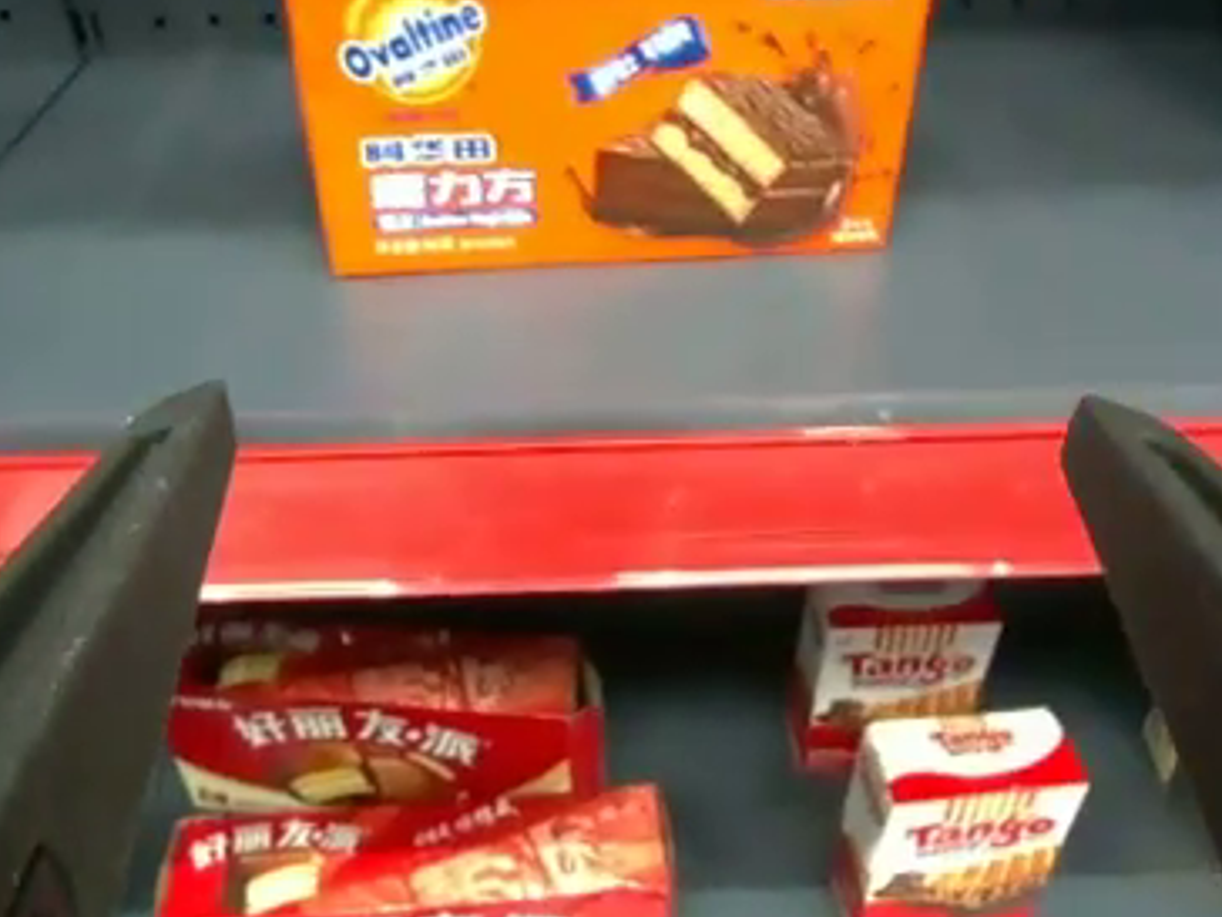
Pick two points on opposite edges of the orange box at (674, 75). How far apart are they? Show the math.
True span ≈ 17.0 cm
Edges: (300, 87), (917, 68)
Span in the image = √((917 - 300)² + (87 - 68)²) = 617 px
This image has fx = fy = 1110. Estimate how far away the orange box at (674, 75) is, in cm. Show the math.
Distance = focal length × true span / span in the image = 1110 × 17.0 / 617 = 30.6 cm
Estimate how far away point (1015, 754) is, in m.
0.517
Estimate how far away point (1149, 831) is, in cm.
62.1
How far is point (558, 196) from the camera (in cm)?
32.5
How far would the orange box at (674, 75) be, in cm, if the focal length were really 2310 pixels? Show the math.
Distance = focal length × true span / span in the image = 2310 × 17.0 / 617 = 63.6 cm
